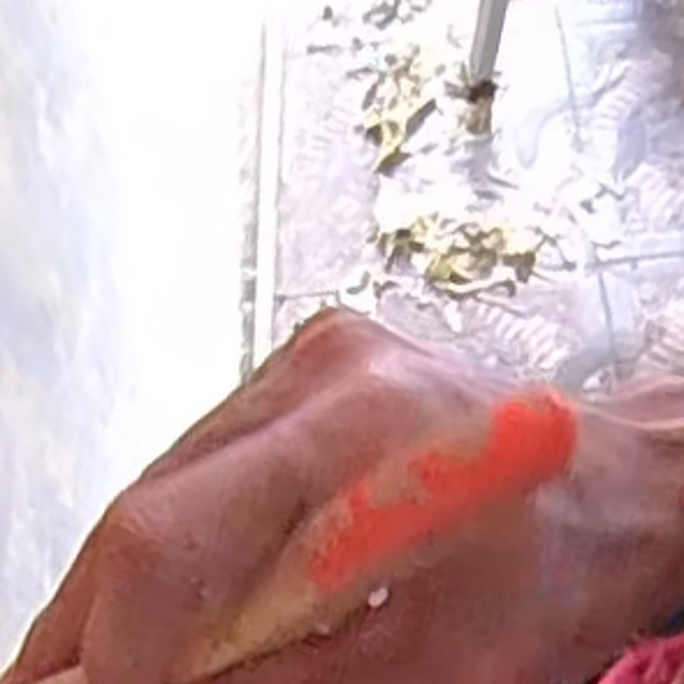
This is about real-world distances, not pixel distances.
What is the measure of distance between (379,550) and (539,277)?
152.7 cm

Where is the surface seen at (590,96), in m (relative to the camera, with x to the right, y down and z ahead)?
(0.325, -0.320, 1.790)

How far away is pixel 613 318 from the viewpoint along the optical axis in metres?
1.682

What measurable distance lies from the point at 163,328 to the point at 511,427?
1520 mm

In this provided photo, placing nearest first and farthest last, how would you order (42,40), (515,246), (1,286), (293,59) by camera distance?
(1,286) < (42,40) < (515,246) < (293,59)

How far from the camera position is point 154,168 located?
1.746 meters

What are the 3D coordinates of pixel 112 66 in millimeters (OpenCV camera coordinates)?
(-287, -346, 1796)

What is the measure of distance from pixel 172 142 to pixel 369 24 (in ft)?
1.147

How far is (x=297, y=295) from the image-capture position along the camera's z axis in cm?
180.1

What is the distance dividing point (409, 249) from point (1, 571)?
102.5 cm

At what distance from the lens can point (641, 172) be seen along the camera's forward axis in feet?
5.769

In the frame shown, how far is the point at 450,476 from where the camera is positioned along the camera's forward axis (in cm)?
20.4

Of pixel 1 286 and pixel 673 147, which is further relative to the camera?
pixel 673 147

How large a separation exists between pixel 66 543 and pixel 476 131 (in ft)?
3.364

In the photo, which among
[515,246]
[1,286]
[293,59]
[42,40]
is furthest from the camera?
[293,59]

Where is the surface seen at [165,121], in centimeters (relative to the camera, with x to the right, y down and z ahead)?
(-22.0, -27.7, 178.7)

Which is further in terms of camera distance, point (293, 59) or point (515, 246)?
point (293, 59)

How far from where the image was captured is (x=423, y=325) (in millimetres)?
1732

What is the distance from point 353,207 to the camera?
5.969 feet

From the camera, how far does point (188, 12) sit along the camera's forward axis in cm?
190.0

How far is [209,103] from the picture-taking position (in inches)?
71.37

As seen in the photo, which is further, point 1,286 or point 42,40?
point 42,40

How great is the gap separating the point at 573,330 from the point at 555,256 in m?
0.105
